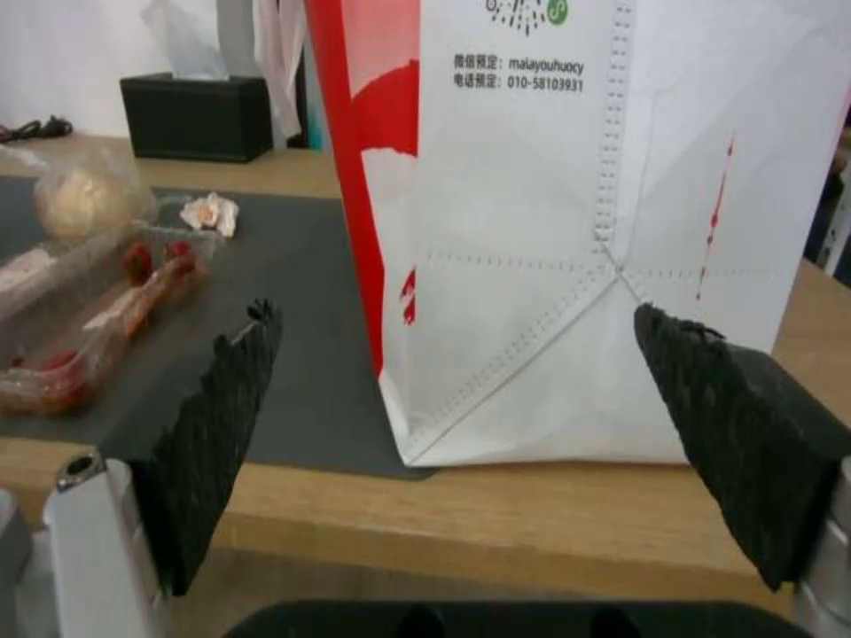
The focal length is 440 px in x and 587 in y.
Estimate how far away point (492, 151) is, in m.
0.20
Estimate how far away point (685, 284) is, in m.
0.21
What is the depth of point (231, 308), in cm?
37.4
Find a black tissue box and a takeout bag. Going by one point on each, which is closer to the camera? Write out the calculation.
Black tissue box: at (216, 120), depth ≈ 72.3 cm
Takeout bag: at (557, 165), depth ≈ 19.5 cm
Depths: 19.5 < 72.3
Closer to the camera: takeout bag
